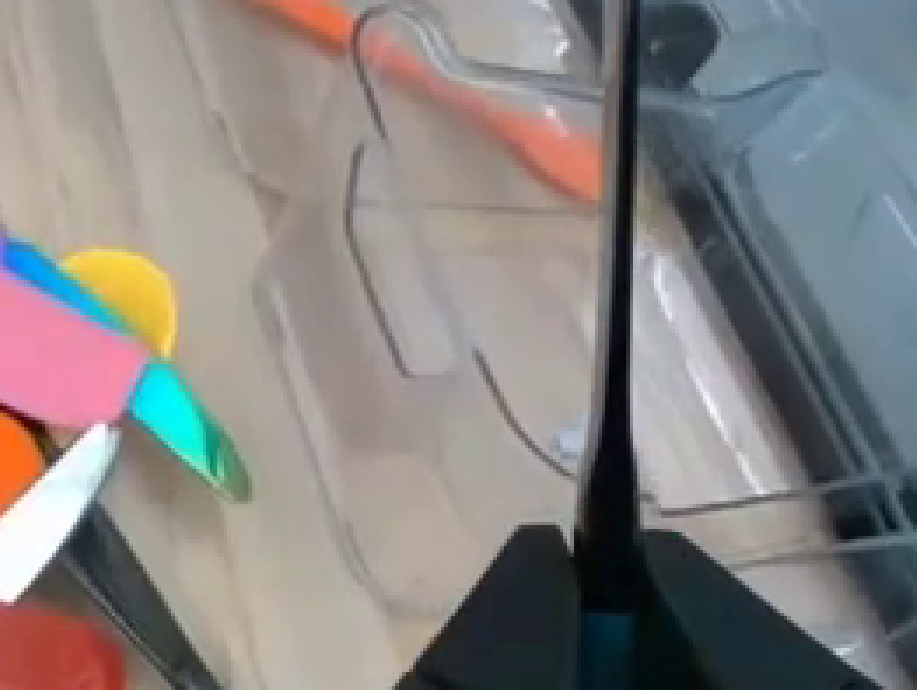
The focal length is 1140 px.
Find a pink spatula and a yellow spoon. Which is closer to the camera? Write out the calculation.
Pink spatula: pixel (54, 366), depth ≈ 31.8 cm
Yellow spoon: pixel (124, 274), depth ≈ 35.6 cm
Compare the depths: 31.8 < 35.6
Answer: pink spatula
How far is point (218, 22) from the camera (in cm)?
46.2
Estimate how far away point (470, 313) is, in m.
0.45
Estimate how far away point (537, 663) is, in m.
0.08
